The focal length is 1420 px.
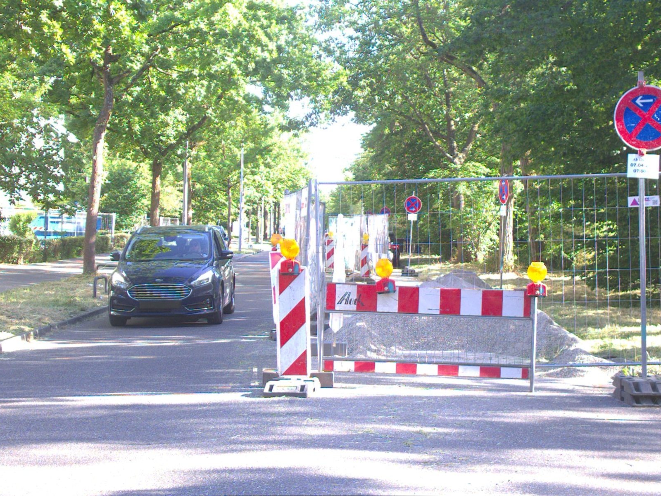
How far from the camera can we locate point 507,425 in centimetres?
1138

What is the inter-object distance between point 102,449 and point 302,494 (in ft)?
7.62

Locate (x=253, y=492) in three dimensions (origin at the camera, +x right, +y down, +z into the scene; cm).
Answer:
(-45, 142, 826)

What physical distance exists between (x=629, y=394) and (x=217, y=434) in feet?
14.4

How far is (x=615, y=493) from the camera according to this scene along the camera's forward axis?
332 inches

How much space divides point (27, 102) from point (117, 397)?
94.2 ft

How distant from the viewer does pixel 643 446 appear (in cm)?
1034

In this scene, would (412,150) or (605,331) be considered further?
(412,150)

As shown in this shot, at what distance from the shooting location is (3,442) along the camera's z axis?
10.4 meters

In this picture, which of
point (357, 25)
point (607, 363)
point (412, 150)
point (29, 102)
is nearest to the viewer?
point (607, 363)

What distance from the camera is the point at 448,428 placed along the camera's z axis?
11084 mm

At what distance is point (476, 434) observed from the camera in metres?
10.9

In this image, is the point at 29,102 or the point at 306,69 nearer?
the point at 29,102

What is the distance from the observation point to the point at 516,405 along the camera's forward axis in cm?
1270

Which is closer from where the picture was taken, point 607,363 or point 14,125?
point 607,363

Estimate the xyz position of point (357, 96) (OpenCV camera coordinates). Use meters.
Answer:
(1.04, -5.78, 54.28)

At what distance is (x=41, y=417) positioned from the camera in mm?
11927

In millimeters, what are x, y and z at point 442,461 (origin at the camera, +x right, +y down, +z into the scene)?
(742, 1408, 9412)

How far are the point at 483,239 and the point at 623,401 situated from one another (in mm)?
39356

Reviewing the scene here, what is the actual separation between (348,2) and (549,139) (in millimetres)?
25738

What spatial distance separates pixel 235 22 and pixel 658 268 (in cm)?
1503

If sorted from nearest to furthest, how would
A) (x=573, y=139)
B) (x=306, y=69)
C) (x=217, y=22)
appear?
(x=573, y=139)
(x=217, y=22)
(x=306, y=69)

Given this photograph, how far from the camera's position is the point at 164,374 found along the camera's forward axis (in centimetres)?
1532
